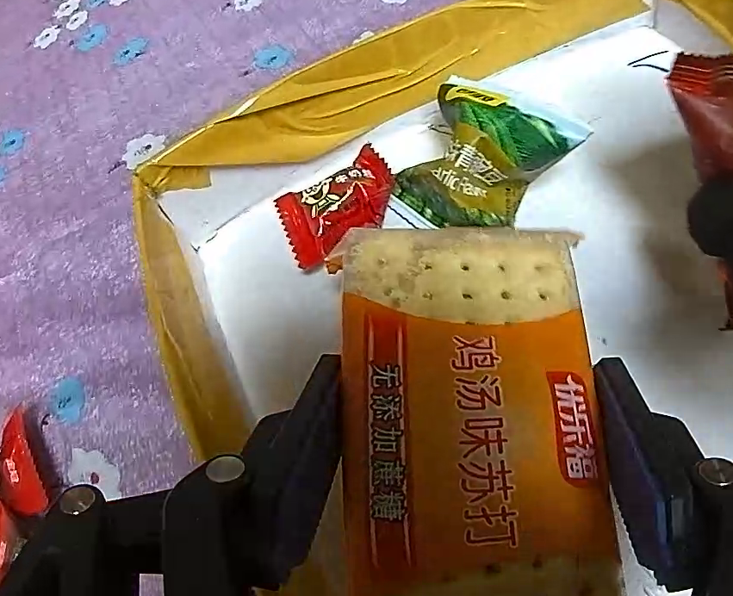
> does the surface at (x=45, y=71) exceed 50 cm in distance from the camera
No.
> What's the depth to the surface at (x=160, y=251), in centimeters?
15.2 cm.
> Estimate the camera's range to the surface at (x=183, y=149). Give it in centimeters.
15.8 cm.
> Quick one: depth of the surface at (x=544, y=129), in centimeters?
14.3 cm.
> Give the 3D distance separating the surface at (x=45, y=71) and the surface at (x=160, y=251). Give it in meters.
0.220 m.
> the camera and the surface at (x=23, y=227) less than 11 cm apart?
No.
